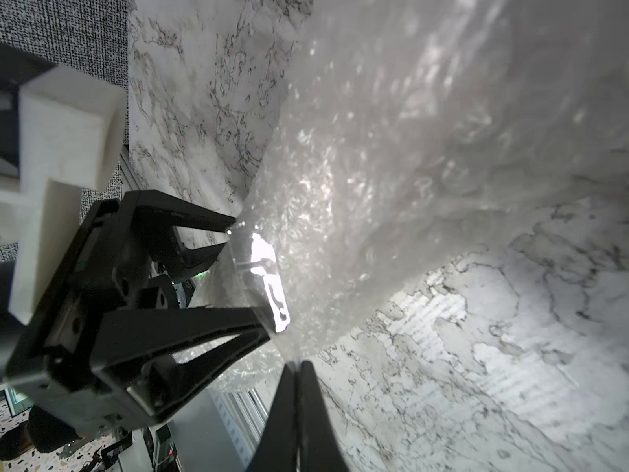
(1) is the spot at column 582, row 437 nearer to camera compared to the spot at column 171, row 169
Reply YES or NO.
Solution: YES
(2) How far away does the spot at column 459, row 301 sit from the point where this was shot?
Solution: 5.1 inches or so.
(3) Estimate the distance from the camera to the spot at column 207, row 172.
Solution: Close to 10.8 inches.
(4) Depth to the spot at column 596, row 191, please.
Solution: Estimated at 3.7 inches.
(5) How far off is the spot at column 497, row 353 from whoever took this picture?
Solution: About 4.8 inches.
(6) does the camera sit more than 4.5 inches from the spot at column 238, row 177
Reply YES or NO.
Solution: YES
